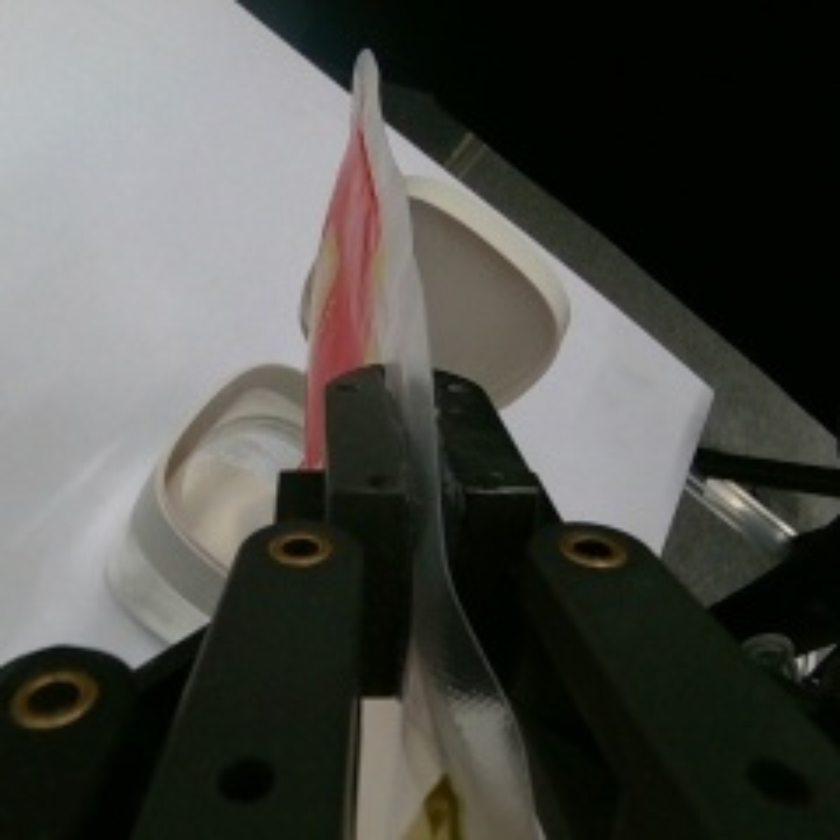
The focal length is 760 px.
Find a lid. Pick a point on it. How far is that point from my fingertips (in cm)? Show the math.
Where the fingertips would meet: pixel (390, 433), depth ≈ 11.2 cm
Lid: pixel (495, 288), depth ≈ 20.9 cm
Forward = object depth − fingertip depth = 20.9 − 11.2 = 9.7 cm
Right of the fingertips ≈ 3.8 cm
Down from the fingertips ≈ -3.8 cm
Straight-line distance = √(forward² + right² + down²) = √(9.7² + 3.8² + (-3.8)²) = 11.1 cm
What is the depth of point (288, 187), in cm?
42.5
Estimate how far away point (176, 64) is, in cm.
43.3
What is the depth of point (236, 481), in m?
0.269
